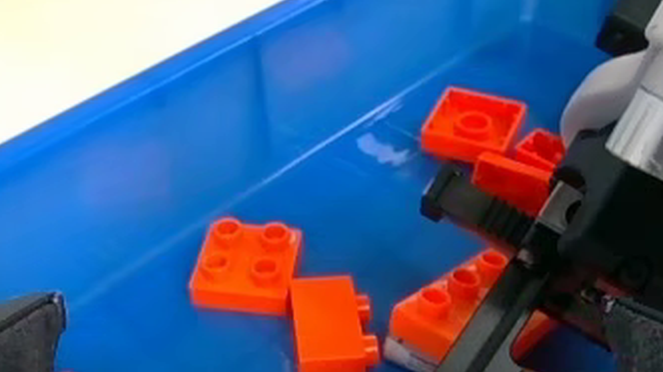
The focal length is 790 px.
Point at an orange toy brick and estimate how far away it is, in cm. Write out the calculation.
Pixel: (246, 267)
Edge pixels: (198, 261), (294, 270)
Apparent span = sqrt((294 - 198)^2 + (270 - 261)^2) = 96 px
Physical span: about 2.9 cm
Depth = focal length * physical span / apparent span = 790 * 2.9 / 96 = 23.9 cm
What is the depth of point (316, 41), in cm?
26.2
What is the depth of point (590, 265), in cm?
14.1
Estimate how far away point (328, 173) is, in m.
0.277
